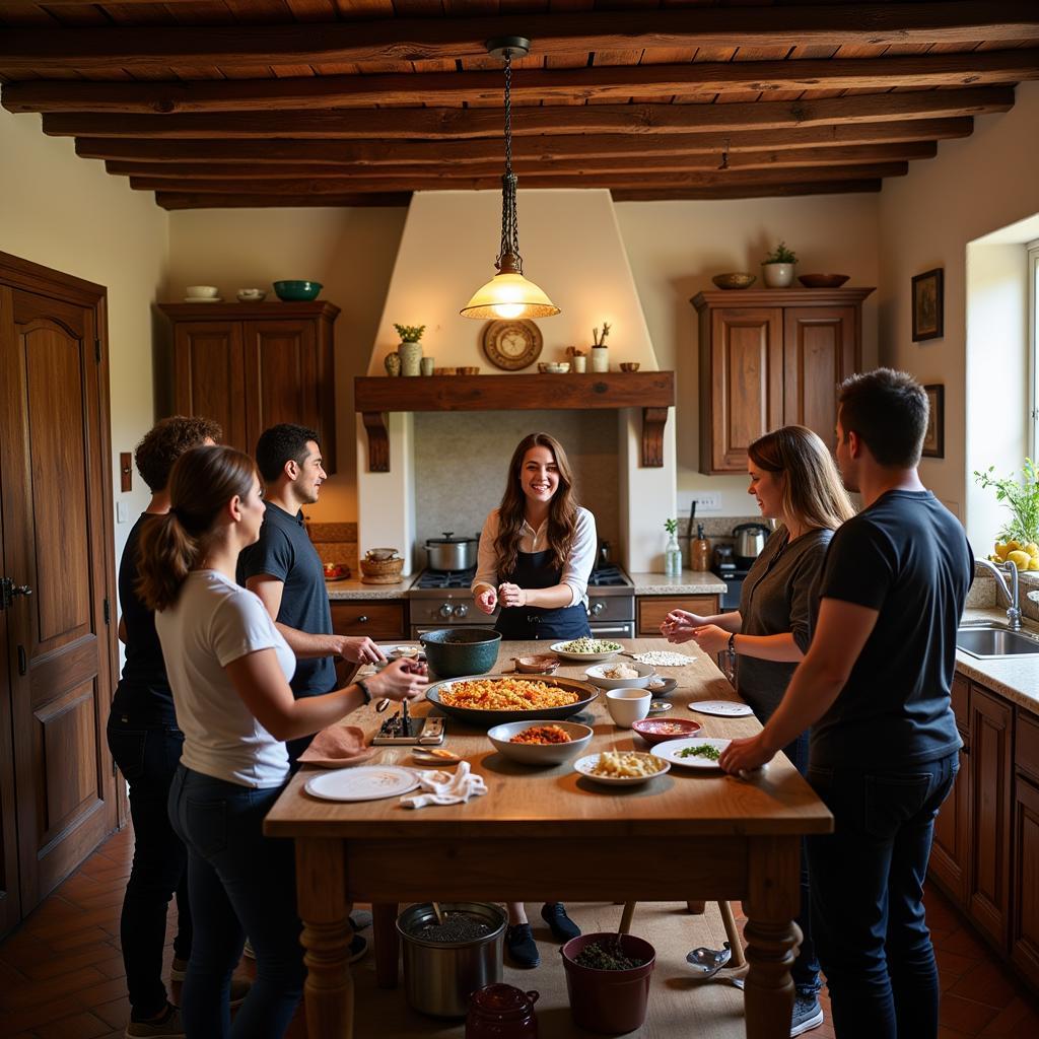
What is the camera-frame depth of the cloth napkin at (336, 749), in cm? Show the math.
Edge pixels: (299, 759), (373, 748)
Real span across the view ≈ 17.2 cm
Span in the image = sqrt((373 - 299)^2 + (759 - 748)^2) = 75 px
Focal length ≈ 1030 px
Depth = focal length * real span / span in the image = 1030 * 17.2 / 75 = 236.2 cm
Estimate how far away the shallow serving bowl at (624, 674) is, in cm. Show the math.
Edge pixels: (586, 677), (655, 673)
Real span across the view ≈ 19.1 cm
Span in the image = sqrt((655 - 586)^2 + (677 - 673)^2) = 69 px
Depth = focal length * real span / span in the image = 1030 * 19.1 / 69 = 285.1 cm
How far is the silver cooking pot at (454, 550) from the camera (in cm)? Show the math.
Edge pixels: (426, 551), (476, 552)
Real span across the view ≈ 28.0 cm
Span in the image = sqrt((476 - 426)^2 + (552 - 551)^2) = 50 px
Depth = focal length * real span / span in the image = 1030 * 28.0 / 50 = 576.8 cm
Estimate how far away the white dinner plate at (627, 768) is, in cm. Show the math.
Edge pixels: (573, 764), (667, 772)
Real span across the view ≈ 19.1 cm
Span in the image = sqrt((667 - 573)^2 + (772 - 764)^2) = 94 px
Depth = focal length * real span / span in the image = 1030 * 19.1 / 94 = 209.3 cm
